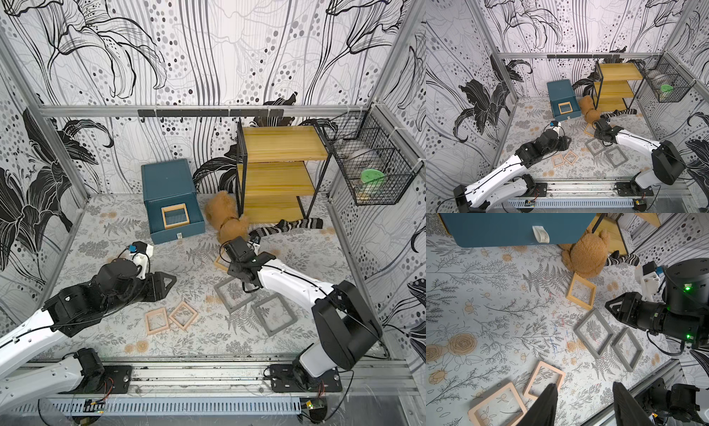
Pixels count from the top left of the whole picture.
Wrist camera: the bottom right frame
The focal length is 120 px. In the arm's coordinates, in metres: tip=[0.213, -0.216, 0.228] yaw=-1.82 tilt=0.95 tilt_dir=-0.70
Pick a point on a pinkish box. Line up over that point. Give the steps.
Pinkish box: pixel (544, 381)
Going straight down, the gripper lands at: (534, 374)
Error right in the picture ≈ 0.027 m
Error up in the picture ≈ -0.016 m
Picture right, in the arm's axes = (cos(yaw), sin(yaw)) = (cos(-1.82), sin(-1.82)) = (-0.247, -0.969)
Picture up, in the arm's axes = (-sin(yaw), cos(yaw)) = (0.969, -0.247)
Move = error right · picture right + error up · picture up = 0.027 · (-0.247, -0.969) + (-0.016) · (0.969, -0.247) = (-0.022, -0.022) m
Goal = tip + move = (0.213, -0.216) + (-0.022, -0.022) = (0.191, -0.238) m
Distance to move = √((-0.022)² + (-0.022)²) = 0.031 m
Already lined up (within 0.02 m)? 0.031 ≥ 0.02, so no
